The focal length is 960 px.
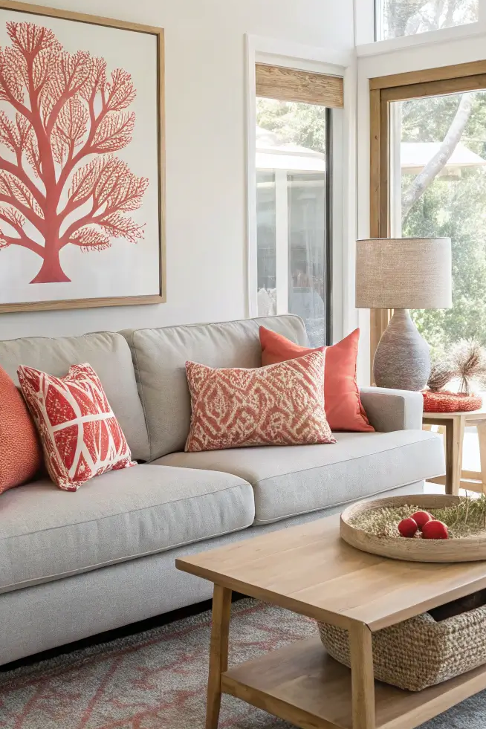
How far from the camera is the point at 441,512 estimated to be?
102 inches

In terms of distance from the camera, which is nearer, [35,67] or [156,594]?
[156,594]

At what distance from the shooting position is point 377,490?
344 centimetres

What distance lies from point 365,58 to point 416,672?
3.71 m

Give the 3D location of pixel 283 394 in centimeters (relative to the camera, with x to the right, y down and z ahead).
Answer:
(15, 11, 350)

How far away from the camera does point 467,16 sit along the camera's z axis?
4609 mm

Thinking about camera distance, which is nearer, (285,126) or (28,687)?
(28,687)

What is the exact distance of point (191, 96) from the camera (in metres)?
4.32

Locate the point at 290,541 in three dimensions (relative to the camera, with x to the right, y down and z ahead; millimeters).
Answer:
(120, 450, 2466)

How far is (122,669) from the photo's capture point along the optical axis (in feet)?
8.96

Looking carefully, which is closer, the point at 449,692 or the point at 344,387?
the point at 449,692

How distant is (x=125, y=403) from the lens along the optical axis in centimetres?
339

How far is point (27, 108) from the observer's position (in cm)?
370

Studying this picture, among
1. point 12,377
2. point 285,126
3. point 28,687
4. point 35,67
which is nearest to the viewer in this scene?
point 28,687

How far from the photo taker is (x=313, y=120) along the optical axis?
5014 millimetres

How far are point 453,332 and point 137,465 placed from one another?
2.24m

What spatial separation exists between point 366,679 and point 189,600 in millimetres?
1052

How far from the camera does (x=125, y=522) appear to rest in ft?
8.77

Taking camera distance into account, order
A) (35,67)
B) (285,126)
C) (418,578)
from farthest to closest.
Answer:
1. (285,126)
2. (35,67)
3. (418,578)

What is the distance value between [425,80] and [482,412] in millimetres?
1851

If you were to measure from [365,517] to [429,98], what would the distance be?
2.99 metres

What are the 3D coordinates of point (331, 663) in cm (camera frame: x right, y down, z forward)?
(22, 73, 238)

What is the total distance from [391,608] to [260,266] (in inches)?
118
